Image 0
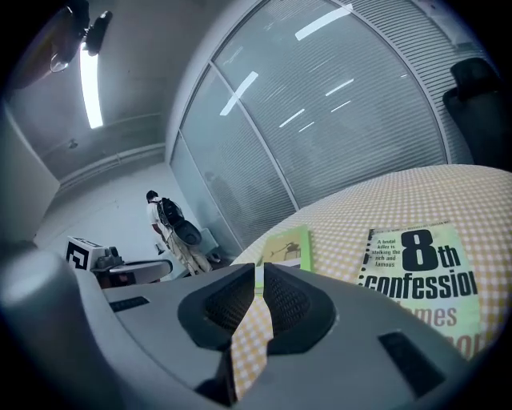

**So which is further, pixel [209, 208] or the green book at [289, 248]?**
Pixel [209, 208]

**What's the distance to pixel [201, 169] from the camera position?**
Around 1.54 m

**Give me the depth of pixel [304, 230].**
Around 0.36 m

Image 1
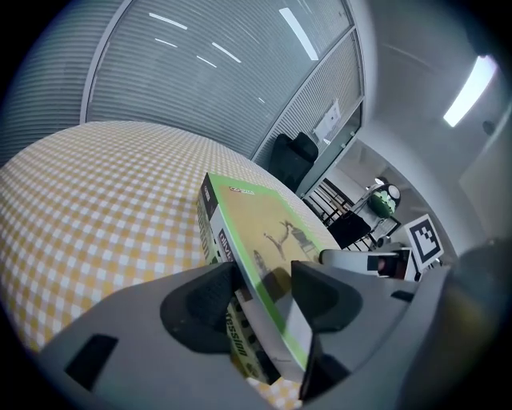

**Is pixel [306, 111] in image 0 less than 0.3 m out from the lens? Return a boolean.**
False

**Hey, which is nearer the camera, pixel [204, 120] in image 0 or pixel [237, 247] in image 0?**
Pixel [204, 120] in image 0

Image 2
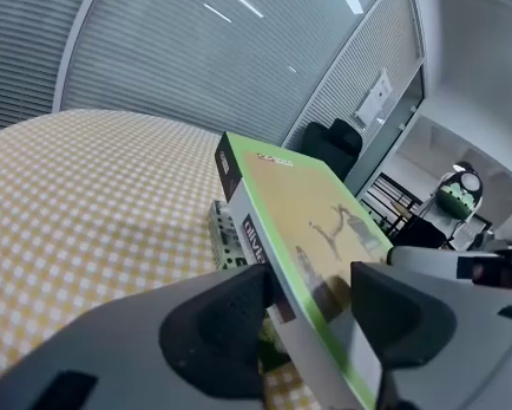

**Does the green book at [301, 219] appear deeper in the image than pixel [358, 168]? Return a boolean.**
False

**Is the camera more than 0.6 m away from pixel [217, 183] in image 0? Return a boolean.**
True

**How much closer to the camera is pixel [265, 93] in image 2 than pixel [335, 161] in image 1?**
1.42 m

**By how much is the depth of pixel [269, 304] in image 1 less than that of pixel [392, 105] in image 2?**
1.23 m

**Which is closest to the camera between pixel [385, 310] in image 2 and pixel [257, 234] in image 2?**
Pixel [385, 310] in image 2

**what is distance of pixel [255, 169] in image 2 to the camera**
Around 0.13 m

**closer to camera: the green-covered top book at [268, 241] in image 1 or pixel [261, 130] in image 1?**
The green-covered top book at [268, 241] in image 1

